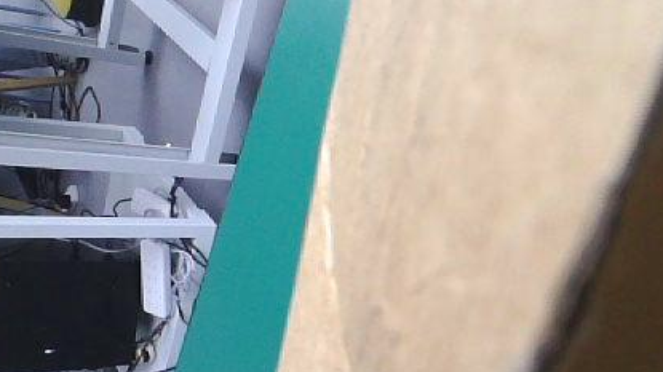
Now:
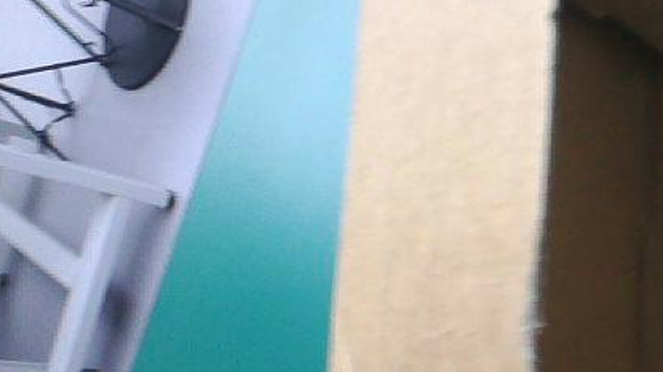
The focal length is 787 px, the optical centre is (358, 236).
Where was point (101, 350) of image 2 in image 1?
[239, 134]
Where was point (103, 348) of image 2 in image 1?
[240, 132]
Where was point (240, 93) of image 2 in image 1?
out of view
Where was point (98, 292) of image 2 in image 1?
[234, 74]
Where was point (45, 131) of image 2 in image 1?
out of view
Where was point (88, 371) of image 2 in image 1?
[227, 156]
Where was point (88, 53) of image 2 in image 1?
out of view
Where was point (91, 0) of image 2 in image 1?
out of view
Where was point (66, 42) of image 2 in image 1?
out of view
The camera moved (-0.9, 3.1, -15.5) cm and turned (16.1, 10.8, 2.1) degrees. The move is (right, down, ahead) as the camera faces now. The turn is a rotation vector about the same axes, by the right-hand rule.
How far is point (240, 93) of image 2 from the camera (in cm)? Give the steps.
In image 1: out of view, so can't triangulate
Depth by eye ≈ 61.7 cm
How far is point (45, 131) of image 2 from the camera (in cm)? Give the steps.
In image 1: out of view, so can't triangulate
Depth by eye ≈ 292.7 cm
